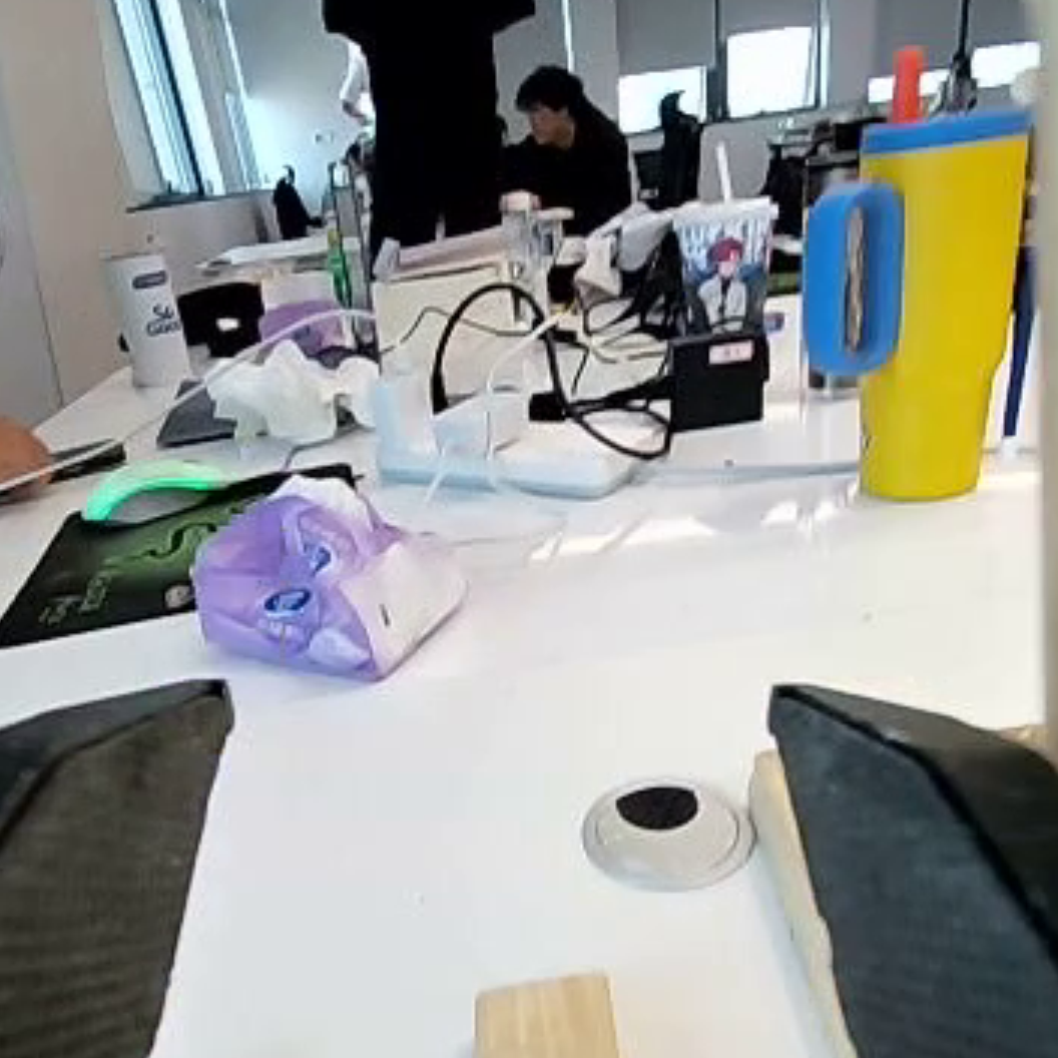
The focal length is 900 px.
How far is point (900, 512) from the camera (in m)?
0.545
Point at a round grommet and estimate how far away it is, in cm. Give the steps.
Pixel: (656, 834)
Edges: (584, 834), (752, 834)
Apparent size = 752 - 584 = 168 px
True size ≈ 5.7 cm
Depth = focal length · true size / apparent size = 900 · 5.7 / 168 = 30.5 cm
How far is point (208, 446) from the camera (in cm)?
88.8
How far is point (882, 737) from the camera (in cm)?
7.5
